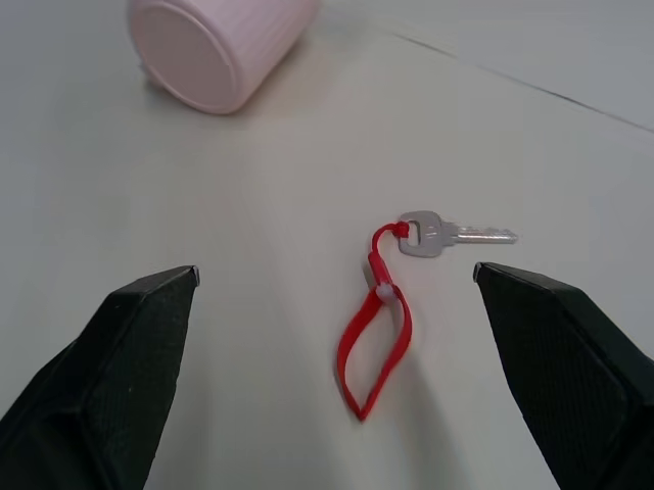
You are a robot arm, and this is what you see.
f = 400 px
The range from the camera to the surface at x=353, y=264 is 16.6 centimetres.
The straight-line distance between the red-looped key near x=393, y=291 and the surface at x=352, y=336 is 2.3 centimetres.
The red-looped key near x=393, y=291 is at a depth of 15.2 centimetres.
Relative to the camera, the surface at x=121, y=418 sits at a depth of 6.2 centimetres.
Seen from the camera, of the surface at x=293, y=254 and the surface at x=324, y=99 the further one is the surface at x=324, y=99.
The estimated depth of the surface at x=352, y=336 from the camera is 14.6 centimetres.
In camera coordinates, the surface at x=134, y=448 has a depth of 6.6 centimetres.
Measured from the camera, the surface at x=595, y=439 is 6.1 centimetres away.
